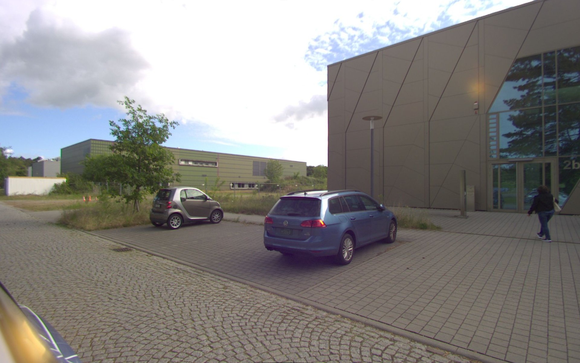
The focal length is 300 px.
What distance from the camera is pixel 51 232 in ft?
35.7

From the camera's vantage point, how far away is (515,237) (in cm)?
864

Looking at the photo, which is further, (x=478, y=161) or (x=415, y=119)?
(x=415, y=119)

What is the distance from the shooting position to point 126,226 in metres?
12.1

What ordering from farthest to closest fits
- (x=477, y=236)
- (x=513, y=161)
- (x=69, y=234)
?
(x=513, y=161), (x=69, y=234), (x=477, y=236)

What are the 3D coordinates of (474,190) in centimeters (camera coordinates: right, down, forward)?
(948, 49, 1511)

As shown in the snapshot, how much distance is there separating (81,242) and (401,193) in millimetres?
16081

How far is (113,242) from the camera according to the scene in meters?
9.17

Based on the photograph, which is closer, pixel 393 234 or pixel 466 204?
pixel 393 234

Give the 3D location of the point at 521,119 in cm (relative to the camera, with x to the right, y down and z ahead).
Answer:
(2613, -649, 3334)

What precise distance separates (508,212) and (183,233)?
15.0 meters

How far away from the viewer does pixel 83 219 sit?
1229 centimetres

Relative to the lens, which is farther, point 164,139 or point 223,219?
point 164,139

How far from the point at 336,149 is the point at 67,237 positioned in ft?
53.3

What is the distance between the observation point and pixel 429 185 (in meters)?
17.2

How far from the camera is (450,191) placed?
16462mm

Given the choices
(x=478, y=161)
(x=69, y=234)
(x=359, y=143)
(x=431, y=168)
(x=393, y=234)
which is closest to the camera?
(x=393, y=234)

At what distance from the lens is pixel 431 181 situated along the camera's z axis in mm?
17144

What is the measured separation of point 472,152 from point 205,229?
45.7 ft

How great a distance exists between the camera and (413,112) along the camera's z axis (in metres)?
17.9

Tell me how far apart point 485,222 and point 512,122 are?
94.9 feet

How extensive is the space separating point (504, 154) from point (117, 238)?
17.3m

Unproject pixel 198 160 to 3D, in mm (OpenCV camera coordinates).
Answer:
(-21646, -4782, 74790)
